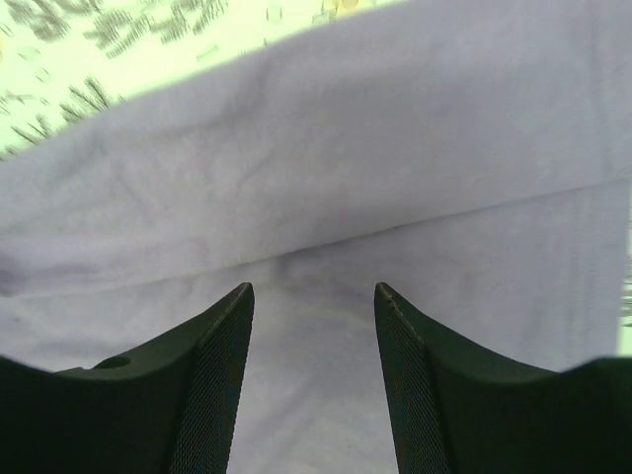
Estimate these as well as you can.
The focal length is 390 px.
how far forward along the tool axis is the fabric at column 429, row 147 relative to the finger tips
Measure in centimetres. 5.5
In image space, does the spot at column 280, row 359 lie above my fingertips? no
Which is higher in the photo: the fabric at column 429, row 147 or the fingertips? the fabric at column 429, row 147
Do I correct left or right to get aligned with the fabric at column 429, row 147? right
